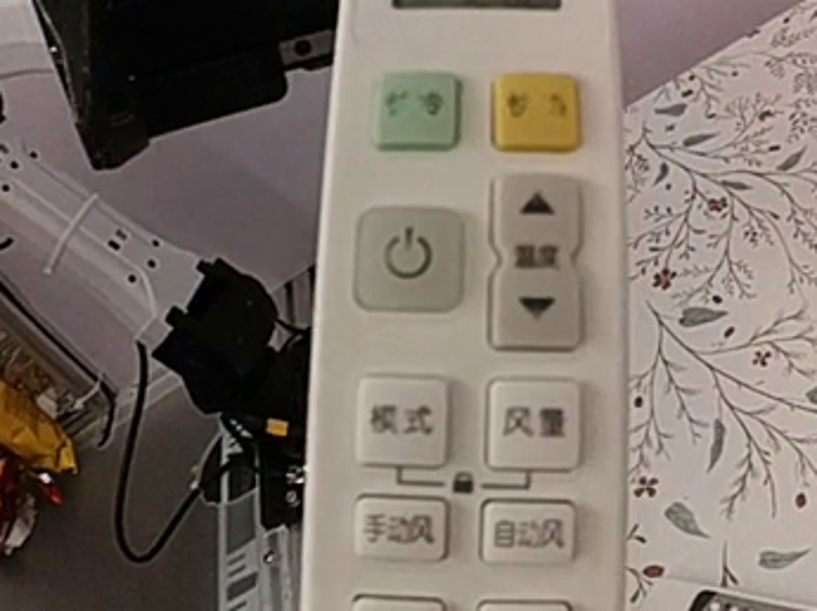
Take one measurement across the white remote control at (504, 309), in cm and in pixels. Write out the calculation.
Physical span ~ 3.3 cm
Edges: (317, 307), (625, 311)
Span in the image = sqrt((625 - 317)**2 + (311 - 307)**2) = 308 px
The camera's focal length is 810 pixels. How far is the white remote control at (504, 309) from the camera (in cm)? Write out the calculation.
Depth = focal length * physical span / span in the image = 810 * 3.3 / 308 = 8.7 cm
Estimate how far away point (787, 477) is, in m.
0.389
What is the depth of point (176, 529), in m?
0.624
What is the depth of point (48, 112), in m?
0.681
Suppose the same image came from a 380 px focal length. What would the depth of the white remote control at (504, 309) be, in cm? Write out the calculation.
Depth = focal length * physical span / span in the image = 380 * 3.3 / 308 = 4.1 cm
